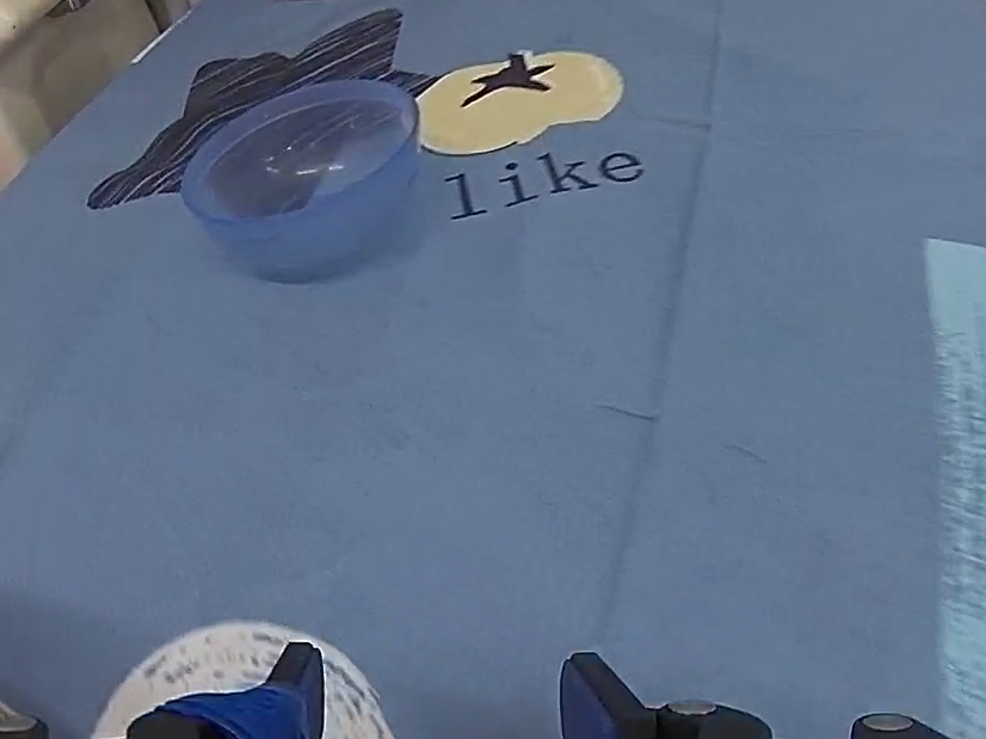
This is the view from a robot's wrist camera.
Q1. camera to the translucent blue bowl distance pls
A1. About 12.6 inches

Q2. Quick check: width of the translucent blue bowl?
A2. About 3.6 inches

